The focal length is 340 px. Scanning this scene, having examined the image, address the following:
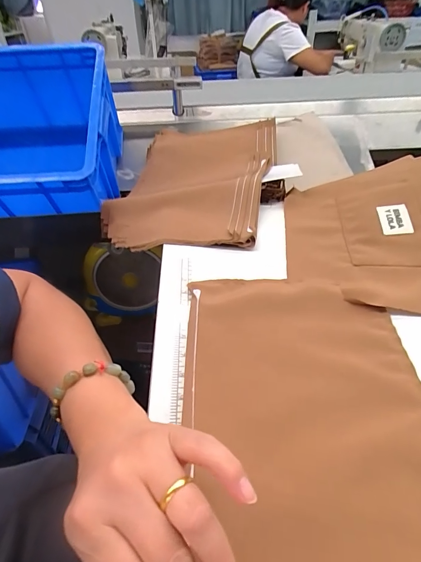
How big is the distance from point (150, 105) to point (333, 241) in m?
0.65

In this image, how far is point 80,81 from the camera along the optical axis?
737 millimetres

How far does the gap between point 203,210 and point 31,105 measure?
530 mm

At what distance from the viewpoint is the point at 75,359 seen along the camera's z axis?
296 mm

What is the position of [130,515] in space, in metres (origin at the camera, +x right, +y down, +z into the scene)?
(-0.040, 0.117, 0.171)

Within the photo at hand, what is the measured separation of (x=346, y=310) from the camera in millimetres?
404

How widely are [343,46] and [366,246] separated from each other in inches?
71.52

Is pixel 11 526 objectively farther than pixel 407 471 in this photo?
Yes

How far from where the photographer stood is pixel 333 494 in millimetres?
253

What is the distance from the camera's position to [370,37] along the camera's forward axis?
1.50 metres

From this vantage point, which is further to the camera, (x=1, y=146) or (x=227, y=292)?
(x=1, y=146)

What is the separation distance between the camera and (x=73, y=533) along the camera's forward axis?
0.555ft

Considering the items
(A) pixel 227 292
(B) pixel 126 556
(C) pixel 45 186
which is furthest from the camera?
(C) pixel 45 186

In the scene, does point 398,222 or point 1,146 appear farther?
point 1,146

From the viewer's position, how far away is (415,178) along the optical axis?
0.55m

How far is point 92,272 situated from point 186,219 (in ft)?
1.33

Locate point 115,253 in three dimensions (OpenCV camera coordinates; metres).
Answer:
(-0.227, -0.065, 0.812)

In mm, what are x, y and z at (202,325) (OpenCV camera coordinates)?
(-9, 50, 384)

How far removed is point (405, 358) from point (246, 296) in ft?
0.60

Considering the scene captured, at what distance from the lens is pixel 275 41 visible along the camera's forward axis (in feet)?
5.59

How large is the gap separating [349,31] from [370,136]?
1.25m

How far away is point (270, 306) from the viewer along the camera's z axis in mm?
416

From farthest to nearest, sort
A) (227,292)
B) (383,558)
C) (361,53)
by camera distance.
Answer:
(361,53)
(227,292)
(383,558)
